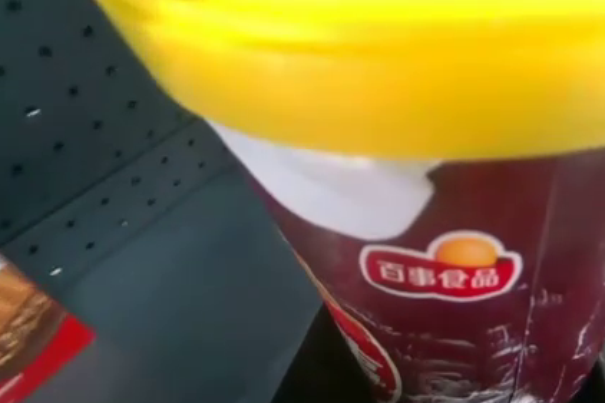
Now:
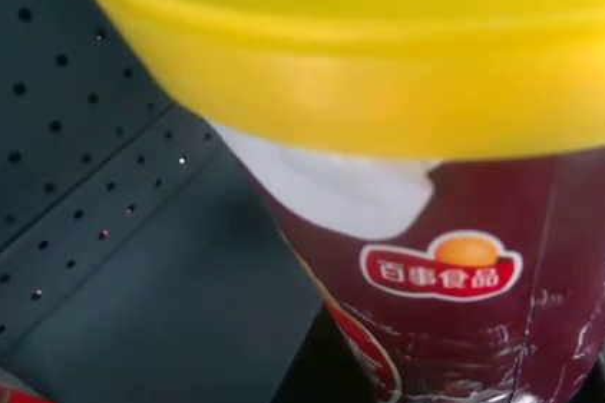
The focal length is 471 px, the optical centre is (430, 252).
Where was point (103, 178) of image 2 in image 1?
[130, 173]
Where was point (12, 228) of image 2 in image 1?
[48, 207]
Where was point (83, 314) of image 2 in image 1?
[99, 292]
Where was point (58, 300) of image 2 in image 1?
[78, 278]
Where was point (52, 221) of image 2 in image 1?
[82, 205]
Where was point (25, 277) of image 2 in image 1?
[53, 252]
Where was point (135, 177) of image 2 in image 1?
[158, 174]
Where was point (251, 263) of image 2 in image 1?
[253, 257]
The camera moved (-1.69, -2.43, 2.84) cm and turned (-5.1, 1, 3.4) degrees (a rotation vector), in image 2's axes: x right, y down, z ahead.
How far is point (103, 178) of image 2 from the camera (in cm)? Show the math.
Match in image 1: (130, 173)
Lens distortion: small
With the camera's turn undone = (130, 173) rotated by (5.1, -1, -3.4) degrees = (107, 147)
Parallax in y = 147 - 178 = -31 px
Pixels from centre = 147 - 252 = -105 px
Depth = (focal length * move down - pixels from centre * move ahead) / parallax = (471 * (-2.43) - (-105) * 2.84) / (-31) = (-1144.53 - (-298.2)) / (-31) = -846.33 / (-31) = 27.3 cm
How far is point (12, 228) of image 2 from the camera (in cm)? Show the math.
Match in image 1: (48, 207)
Lens distortion: small
With the camera's turn undone = (48, 207) rotated by (5.1, -1, -3.4) degrees = (27, 187)
Parallax in y = 187 - 228 = -41 px
Pixels from centre = 187 - 252 = -65 px
Depth = (focal length * move down - pixels from centre * move ahead) / parallax = (471 * (-2.43) - (-65) * 2.84) / (-41) = (-1144.53 - (-184.6)) / (-41) = -959.93 / (-41) = 23.4 cm
